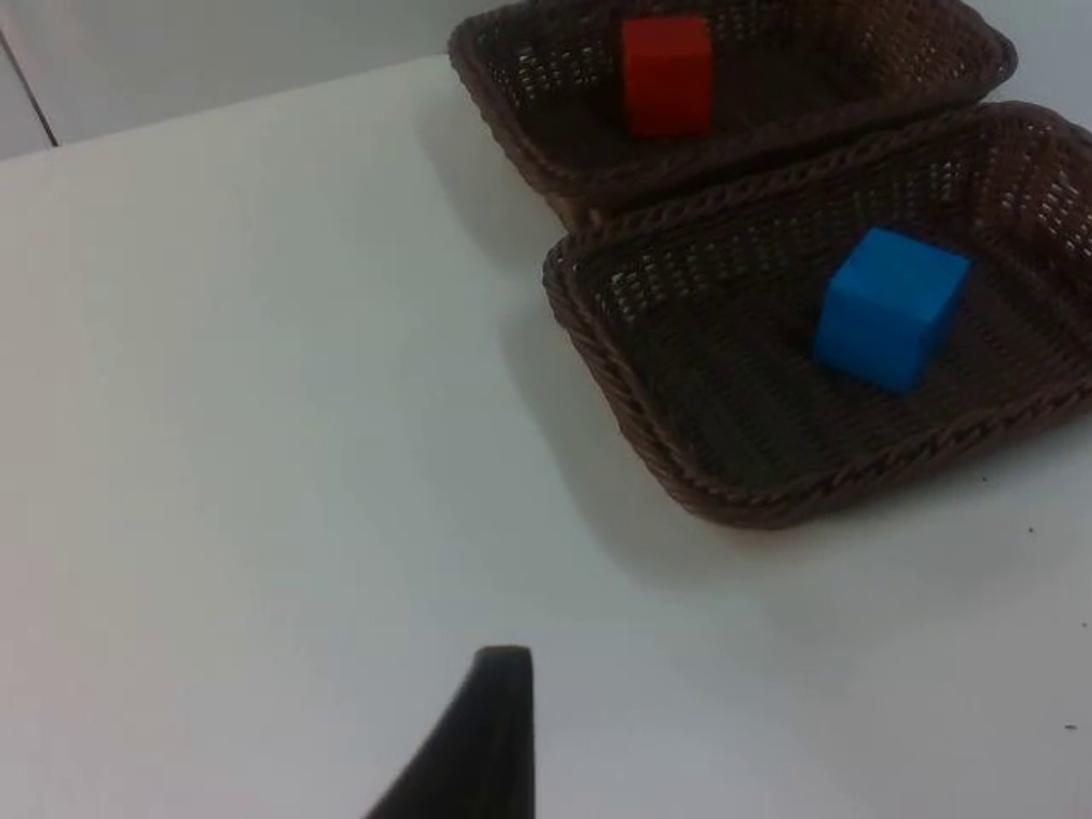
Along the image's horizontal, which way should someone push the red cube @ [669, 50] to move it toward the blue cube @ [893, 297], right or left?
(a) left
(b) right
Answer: (b) right
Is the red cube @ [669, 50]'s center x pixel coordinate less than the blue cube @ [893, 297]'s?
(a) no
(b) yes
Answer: (b) yes
